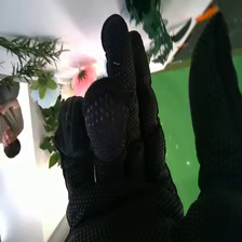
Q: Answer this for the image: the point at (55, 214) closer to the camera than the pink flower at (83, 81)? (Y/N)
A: N
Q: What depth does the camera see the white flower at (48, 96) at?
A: About 0.22 m.
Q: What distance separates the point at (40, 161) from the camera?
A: Roughly 2.60 m.
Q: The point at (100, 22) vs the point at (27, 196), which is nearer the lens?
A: The point at (100, 22) sits closer.
